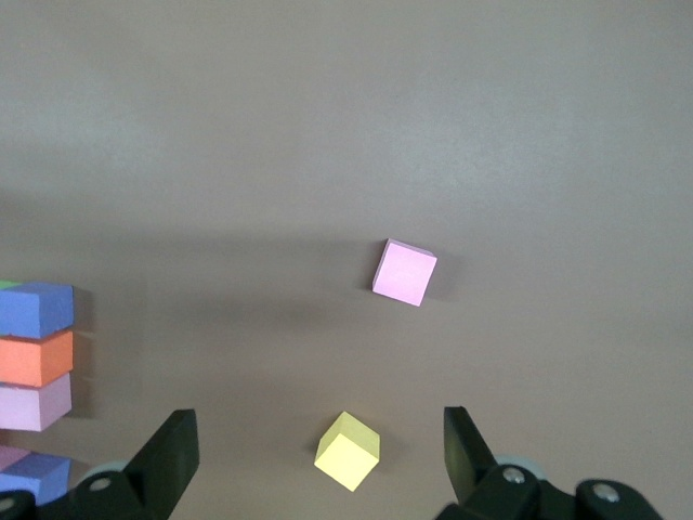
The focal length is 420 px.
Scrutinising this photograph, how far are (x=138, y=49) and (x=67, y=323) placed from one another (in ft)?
1.265

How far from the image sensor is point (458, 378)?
1.878ft

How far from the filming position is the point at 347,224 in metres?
0.550

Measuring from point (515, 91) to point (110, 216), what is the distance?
0.554 metres

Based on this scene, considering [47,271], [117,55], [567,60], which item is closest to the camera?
[567,60]

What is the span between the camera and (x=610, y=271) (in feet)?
1.756

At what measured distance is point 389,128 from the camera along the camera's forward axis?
527 millimetres

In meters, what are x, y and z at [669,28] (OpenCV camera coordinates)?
(0.373, -0.271, 0.485)

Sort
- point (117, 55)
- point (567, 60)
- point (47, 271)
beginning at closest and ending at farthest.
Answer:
point (567, 60), point (117, 55), point (47, 271)

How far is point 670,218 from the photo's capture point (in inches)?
20.44

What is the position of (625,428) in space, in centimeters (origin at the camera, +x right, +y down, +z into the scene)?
(37.8, 22.8, 56.7)

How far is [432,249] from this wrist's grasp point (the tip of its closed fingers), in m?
0.409

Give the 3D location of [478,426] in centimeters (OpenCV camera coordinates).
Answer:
(18.0, 22.9, 58.1)

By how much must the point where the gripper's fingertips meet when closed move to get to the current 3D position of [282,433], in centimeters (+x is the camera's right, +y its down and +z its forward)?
(-8.6, 18.9, 44.0)

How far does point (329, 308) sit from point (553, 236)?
306 millimetres

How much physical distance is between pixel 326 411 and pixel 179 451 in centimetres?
48.5

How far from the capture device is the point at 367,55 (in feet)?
1.691

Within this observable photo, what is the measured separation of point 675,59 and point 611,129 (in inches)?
3.97

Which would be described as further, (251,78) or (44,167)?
(44,167)

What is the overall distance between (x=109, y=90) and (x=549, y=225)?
0.597m

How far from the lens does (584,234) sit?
530mm

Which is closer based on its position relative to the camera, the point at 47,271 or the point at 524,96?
the point at 524,96

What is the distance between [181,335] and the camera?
0.591 metres

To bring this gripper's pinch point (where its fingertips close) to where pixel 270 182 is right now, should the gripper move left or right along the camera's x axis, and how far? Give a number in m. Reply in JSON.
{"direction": "left", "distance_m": 0.093}

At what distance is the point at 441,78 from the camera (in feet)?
1.685

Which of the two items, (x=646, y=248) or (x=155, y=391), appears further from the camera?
(x=155, y=391)

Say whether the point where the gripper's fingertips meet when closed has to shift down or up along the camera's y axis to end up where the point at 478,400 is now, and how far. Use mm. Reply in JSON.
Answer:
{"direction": "down", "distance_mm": 131}
